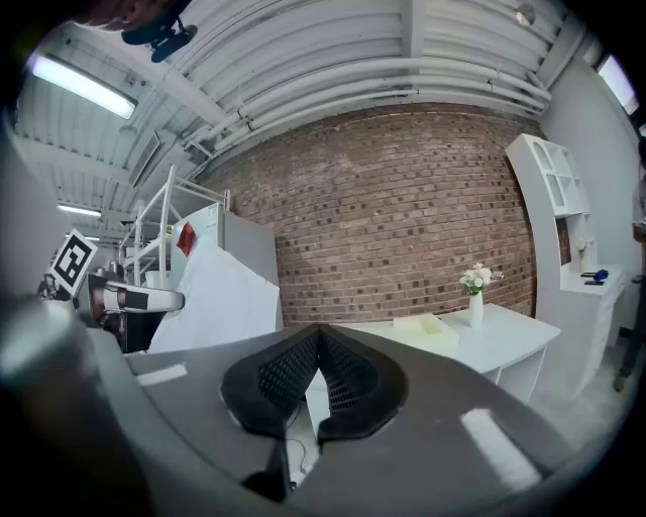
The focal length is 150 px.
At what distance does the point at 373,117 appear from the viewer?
41.58 inches

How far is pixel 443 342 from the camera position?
478 mm

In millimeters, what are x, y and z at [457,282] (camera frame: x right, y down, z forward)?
(923, 193, 837)

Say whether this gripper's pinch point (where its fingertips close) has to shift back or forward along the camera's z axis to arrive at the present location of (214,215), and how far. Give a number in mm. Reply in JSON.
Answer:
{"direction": "forward", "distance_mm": 546}

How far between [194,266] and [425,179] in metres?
1.33

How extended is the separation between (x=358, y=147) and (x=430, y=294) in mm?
1230

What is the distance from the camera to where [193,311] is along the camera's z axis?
0.17 meters

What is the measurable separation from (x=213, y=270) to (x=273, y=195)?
122.1 centimetres

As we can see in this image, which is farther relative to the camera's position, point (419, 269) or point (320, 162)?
point (320, 162)

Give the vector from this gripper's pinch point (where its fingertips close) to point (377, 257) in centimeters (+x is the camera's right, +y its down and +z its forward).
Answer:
(37.5, -2.6, 89.7)

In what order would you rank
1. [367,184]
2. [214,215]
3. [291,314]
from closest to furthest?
[214,215], [367,184], [291,314]

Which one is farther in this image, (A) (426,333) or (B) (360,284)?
(B) (360,284)

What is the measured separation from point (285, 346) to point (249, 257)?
903 millimetres

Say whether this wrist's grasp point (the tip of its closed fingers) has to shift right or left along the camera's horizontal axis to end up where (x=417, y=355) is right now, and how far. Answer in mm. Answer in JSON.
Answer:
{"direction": "right", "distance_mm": 52}

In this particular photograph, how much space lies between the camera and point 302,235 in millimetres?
1167

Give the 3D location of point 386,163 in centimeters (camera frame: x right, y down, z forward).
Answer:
(48.1, -69.3, 101.4)

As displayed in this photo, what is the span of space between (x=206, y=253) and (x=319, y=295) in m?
0.94

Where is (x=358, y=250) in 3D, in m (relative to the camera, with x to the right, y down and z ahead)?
(0.250, -0.022, 1.041)

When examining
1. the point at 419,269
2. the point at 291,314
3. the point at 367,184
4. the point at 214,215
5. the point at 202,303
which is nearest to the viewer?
the point at 202,303

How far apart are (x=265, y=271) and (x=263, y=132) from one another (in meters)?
1.45

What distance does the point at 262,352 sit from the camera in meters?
0.06

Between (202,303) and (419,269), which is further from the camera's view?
(419,269)

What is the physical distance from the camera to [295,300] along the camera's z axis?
1.15 meters

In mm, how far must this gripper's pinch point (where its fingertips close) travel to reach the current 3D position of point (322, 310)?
1047

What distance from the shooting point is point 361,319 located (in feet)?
3.30

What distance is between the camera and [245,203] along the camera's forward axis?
136.0 centimetres

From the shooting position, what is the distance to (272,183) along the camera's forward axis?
4.216ft
